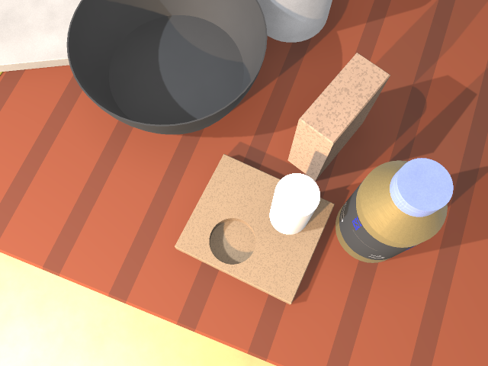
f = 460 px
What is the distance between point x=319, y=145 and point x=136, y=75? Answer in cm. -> 17.5
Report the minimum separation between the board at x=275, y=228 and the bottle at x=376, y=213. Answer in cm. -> 0.6
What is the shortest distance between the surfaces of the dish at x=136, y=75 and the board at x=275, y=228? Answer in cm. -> 2.4
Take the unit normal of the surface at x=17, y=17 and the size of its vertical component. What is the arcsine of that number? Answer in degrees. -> 90
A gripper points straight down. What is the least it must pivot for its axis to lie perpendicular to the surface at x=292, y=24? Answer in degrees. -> 90
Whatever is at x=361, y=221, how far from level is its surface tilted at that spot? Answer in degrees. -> 89
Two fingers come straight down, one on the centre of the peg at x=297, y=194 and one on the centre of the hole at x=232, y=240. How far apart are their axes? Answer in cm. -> 4.6
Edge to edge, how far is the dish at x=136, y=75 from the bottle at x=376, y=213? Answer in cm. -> 10.3
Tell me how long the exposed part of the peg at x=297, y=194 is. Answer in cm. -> 5.5
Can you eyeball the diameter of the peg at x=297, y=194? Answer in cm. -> 2.9
